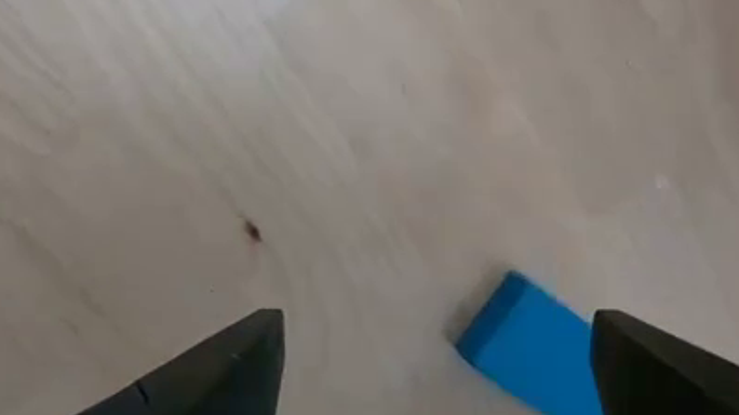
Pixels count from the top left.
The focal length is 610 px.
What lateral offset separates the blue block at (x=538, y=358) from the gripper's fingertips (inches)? right: 1.4 inches
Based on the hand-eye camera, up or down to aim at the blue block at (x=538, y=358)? down
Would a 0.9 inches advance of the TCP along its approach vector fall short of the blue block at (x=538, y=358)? yes
